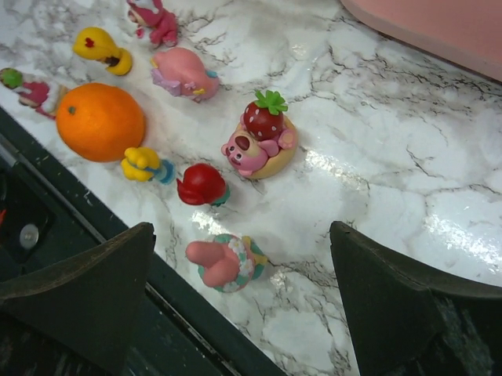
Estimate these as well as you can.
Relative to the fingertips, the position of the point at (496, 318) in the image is lower.
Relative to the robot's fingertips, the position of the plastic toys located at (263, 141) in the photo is higher.
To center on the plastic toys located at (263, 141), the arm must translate right.
